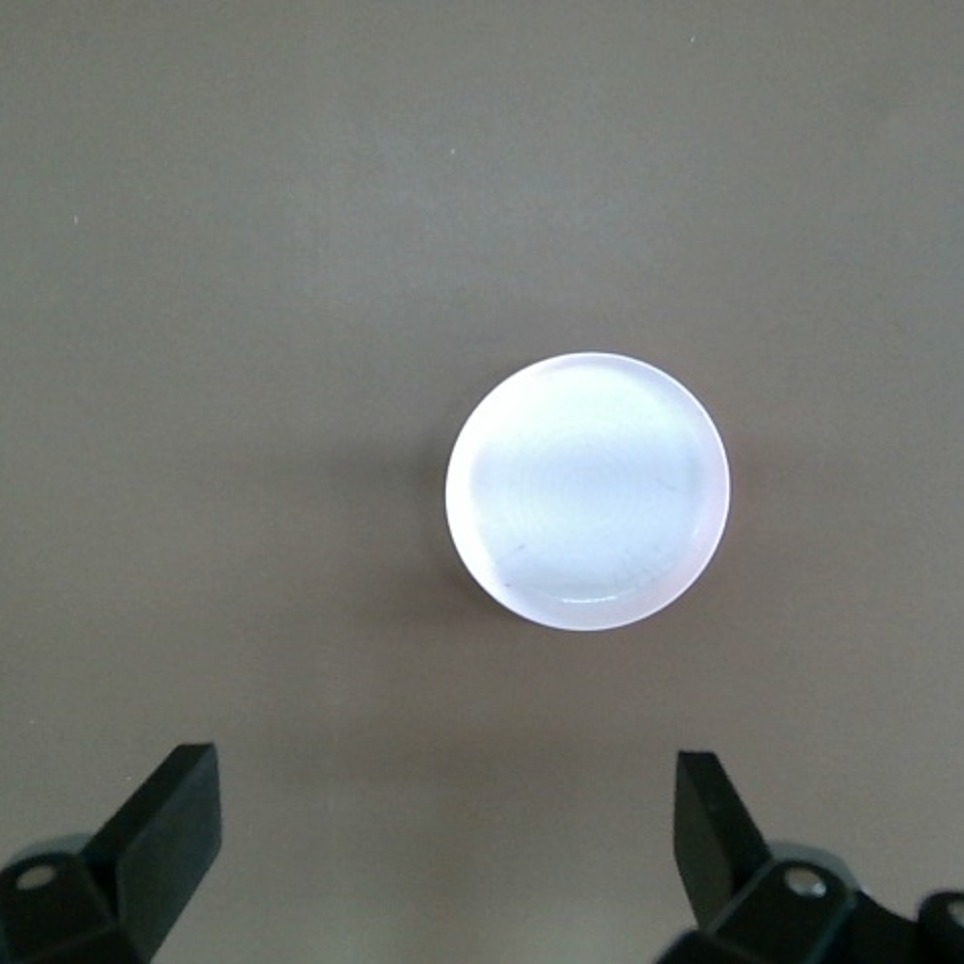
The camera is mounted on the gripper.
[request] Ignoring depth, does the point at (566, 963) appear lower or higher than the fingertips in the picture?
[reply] The point at (566, 963) is lower in the picture.
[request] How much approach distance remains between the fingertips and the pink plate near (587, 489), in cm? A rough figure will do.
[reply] Approx. 36 centimeters.
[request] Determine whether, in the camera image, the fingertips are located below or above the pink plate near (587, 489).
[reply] The fingertips appear below the pink plate near (587, 489) in the camera image.
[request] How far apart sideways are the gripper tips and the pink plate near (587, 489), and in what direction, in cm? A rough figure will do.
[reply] About 7 centimeters right.
